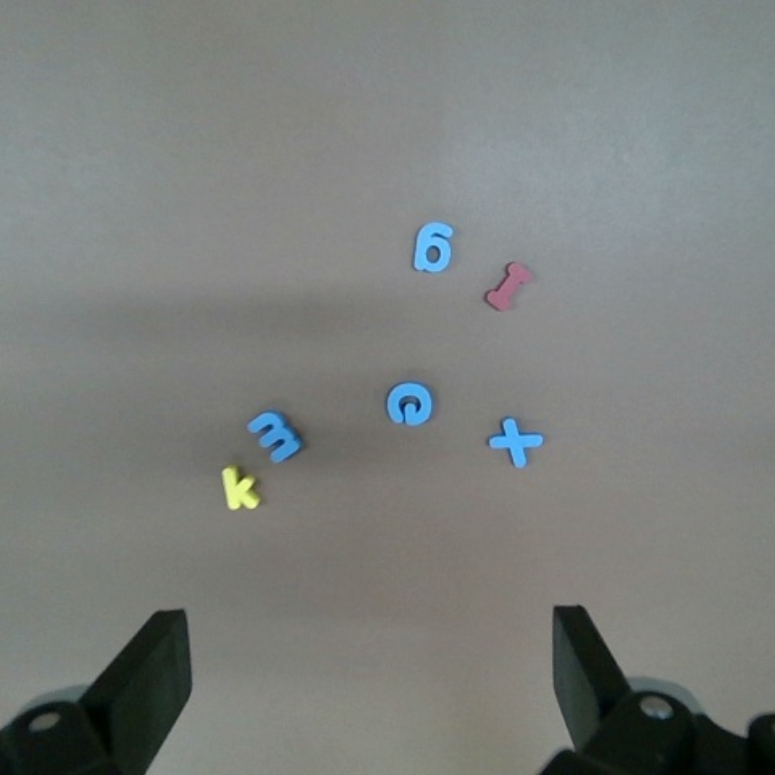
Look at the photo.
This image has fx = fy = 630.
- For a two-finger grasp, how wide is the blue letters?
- 4 centimetres, roughly.
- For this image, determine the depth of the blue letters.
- Maybe 48 centimetres.
